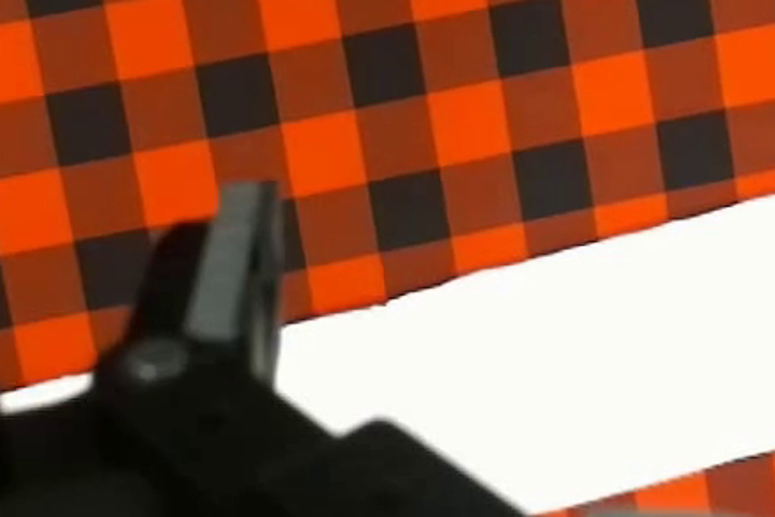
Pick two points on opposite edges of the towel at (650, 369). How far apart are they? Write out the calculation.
Actual span ≈ 14.4 cm
Endpoints: (616, 237), (678, 477)
Apparent span = √((678 − 616)² + (477 − 237)²) = 248 px
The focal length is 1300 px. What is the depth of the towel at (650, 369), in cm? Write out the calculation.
Depth = focal length × actual span ÷ apparent span = 1300 × 14.4 ÷ 248 = 75.5 cm
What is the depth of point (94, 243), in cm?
72.6
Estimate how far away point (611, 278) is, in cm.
72.9
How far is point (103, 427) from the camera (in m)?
0.113
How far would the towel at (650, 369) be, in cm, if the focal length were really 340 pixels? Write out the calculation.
Depth = focal length × actual span ÷ apparent span = 340 × 14.4 ÷ 248 = 19.7 cm
